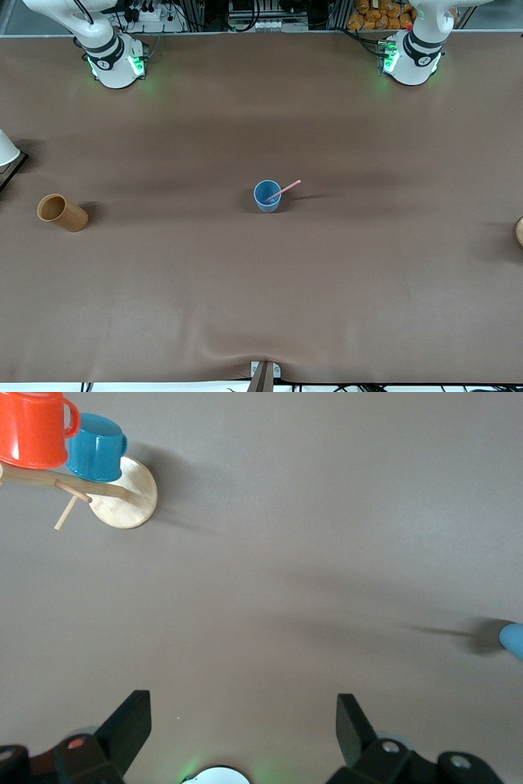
In image space, the end effector points at the orange mug @ 31,429 after moving up.
Along the tool axis, the orange mug @ 31,429 sits beyond the tool tip by 6.3 inches.
To reach the orange mug @ 31,429, the hand has to go left.
